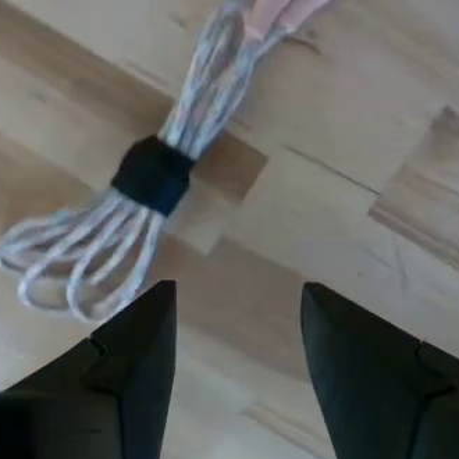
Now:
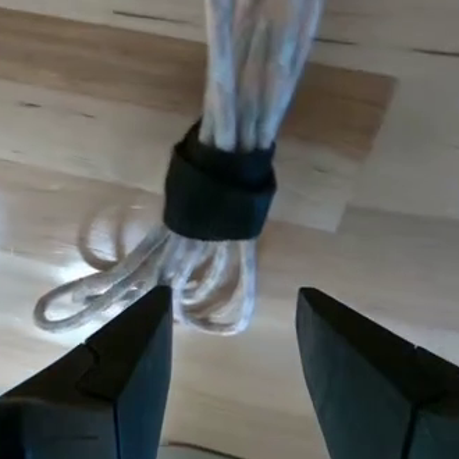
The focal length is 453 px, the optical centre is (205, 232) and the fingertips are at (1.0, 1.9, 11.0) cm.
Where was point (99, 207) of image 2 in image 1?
[46, 189]
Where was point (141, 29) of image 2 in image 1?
[138, 77]
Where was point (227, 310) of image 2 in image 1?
[114, 295]
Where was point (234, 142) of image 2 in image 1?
[177, 143]
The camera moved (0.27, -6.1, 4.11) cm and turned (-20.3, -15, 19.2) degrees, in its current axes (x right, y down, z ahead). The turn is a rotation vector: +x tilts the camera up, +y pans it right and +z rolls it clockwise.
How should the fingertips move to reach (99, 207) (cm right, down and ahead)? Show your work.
Match in image 1: (46, 189)
Lens distortion: small
Corrected for the turn = (46, 189) rotated by (20.3, 15, -19.2) degrees = (130, 63)
Disparity in y = 63 - 207 = -144 px
Pixels from centre = 63 - 232 = -169 px
Depth = (focal length × move down - pixels from centre × move ahead) / disparity = (453 × (-6.1) - (-169) × 4.11) / (-144) = (-2763.3 - (-694.59)) / (-144) = -2068.71 / (-144) = 14.4 cm
Right of the camera = (x - centre x) × depth / focal length = (99 - 205) × 14.4 / 453 = -3.4 cm
Down from the camera = (y - centre y) × depth / focal length = (207 - 232) × 14.4 / 453 = -0.8 cm
From the fingertips = (right, down, depth) - fingertips = (-3.4, -0.8, 14.4) - (1.0, 1.9, 11.0) = (-4.4, -2.7, 3.4) cm
Between the fingers? no
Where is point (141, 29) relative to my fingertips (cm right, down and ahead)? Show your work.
Match in image 1: (138, 77)
Lens distortion: small
Corrected for the turn = (138, 77) rotated by (20.3, 15, -19.2) degrees = (169, -110)
Disparity in y = -110 - 29 = -139 px
Pixels from centre = -110 - 232 = -342 px
Depth = (focal length × move down - pixels from centre × move ahead) / disparity = (453 × (-6.1) - (-342) × 4.11) / (-139) = (-2763.3 - (-1405.62)) / (-139) = -1357.68 / (-139) = 9.8 cm
Right of the camera = (x - centre x) × depth / focal length = (141 - 205) × 9.8 / 453 = -1.4 cm
Down from the camera = (y - centre y) × depth / focal length = (29 - 232) × 9.8 / 453 = -4.4 cm
From the fingertips = (right, down, depth) - fingertips = (-1.4, -4.4, 9.8) - (1.0, 1.9, 11.0) = (-2.4, -6.3, -1.2) cm
Between the fingers? no
